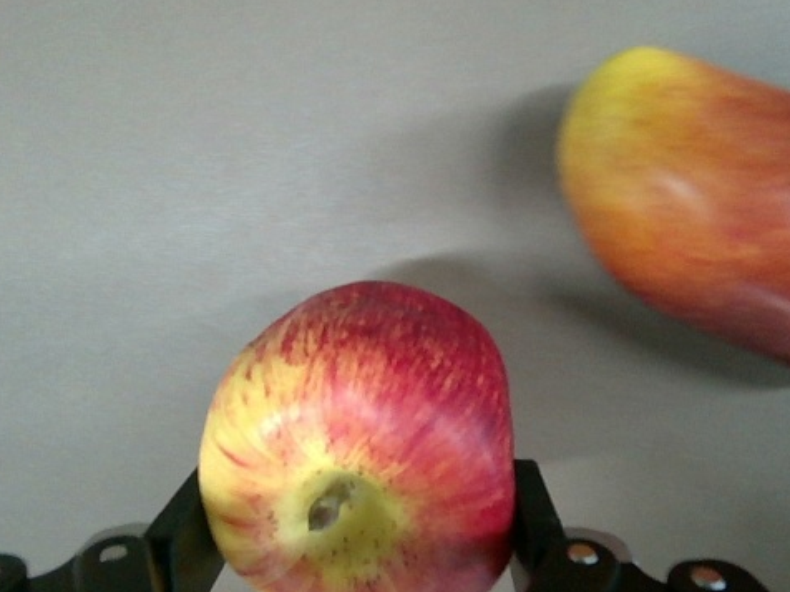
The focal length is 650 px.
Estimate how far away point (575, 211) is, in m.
0.17
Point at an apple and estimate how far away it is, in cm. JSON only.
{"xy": [359, 478], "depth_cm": 12.0}
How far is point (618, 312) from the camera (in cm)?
20.0
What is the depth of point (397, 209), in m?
0.20
